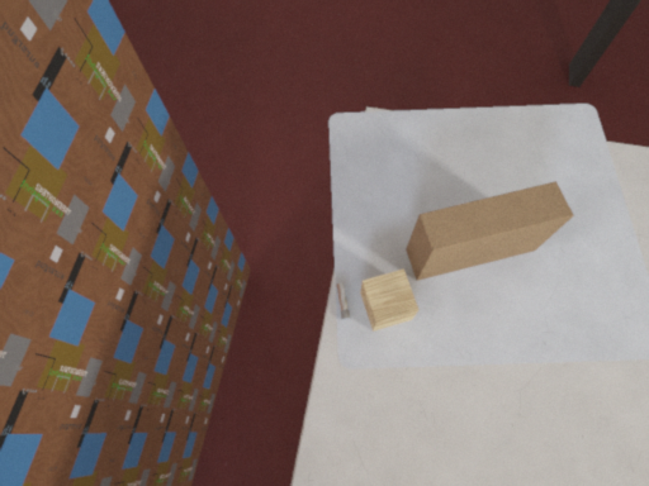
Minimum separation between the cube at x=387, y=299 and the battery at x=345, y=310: 1.7 centimetres
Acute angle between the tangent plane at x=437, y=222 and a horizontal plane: 0°
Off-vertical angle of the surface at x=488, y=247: 0°
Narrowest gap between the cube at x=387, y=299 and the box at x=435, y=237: 2.2 centimetres
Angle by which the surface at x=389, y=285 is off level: 0°
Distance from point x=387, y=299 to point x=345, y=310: 6.0 centimetres
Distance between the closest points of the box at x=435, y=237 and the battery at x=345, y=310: 8.6 centimetres
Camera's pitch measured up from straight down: 22°
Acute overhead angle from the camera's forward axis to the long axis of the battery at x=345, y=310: 4°
